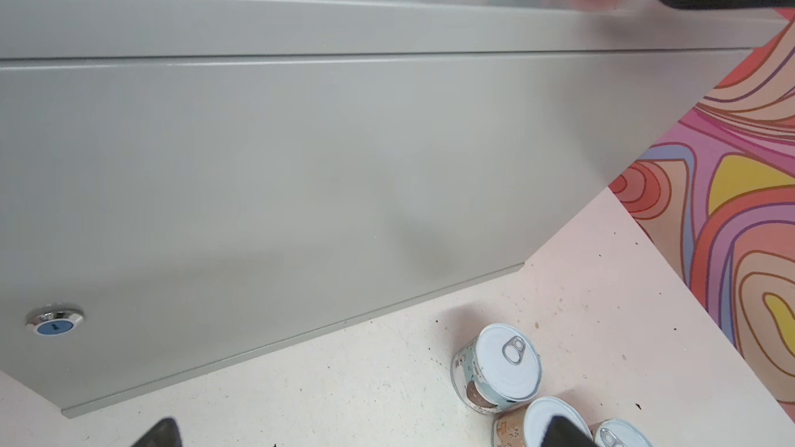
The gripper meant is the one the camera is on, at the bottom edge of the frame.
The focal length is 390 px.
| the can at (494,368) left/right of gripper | right |
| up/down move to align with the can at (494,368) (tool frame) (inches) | down 8.5 |
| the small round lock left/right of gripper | left |
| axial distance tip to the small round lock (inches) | 4.3 |
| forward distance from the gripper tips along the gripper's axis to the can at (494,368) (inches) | 9.0 |
